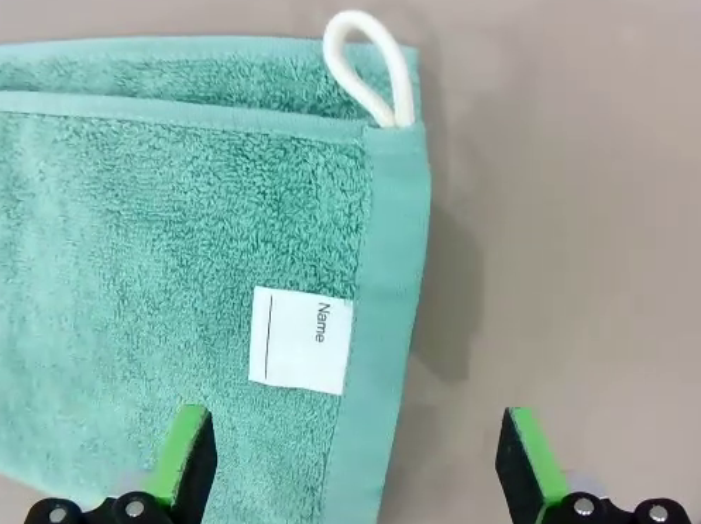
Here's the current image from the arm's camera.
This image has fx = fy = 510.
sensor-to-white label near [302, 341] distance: 0.16 meters
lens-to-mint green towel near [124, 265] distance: 0.16 meters
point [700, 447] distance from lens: 0.17 meters
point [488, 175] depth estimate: 0.15 meters
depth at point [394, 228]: 0.15 meters
